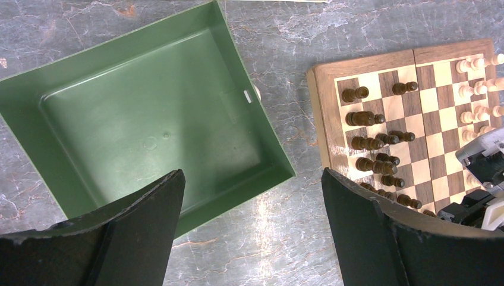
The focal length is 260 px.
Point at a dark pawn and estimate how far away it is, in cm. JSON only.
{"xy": [382, 156], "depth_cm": 31.8}
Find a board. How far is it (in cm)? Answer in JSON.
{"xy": [432, 173], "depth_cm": 34.6}
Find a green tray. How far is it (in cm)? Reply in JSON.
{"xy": [135, 110], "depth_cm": 27.4}
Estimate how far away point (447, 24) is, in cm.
37.4
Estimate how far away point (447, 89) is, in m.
0.346
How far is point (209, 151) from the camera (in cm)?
29.5
